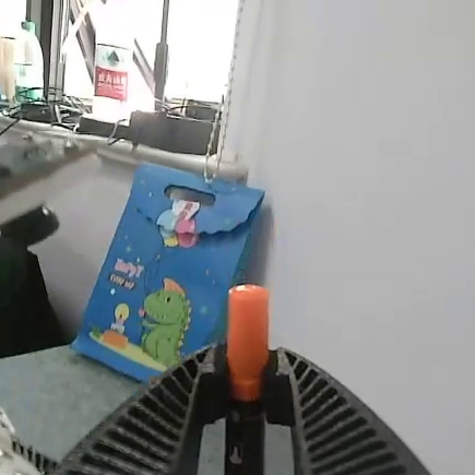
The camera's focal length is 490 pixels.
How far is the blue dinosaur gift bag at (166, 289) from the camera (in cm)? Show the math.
Actual size ≈ 25.3 cm
Edge pixels: (134, 377), (205, 182)
Size in pixels = √((205 - 134)² + (377 - 182)²) = 208 px
Depth = focal length · actual size / size in pixels = 490 · 25.3 / 208 = 59.6 cm
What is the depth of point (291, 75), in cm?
58.4
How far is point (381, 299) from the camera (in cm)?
51.5
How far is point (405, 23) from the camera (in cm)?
48.6
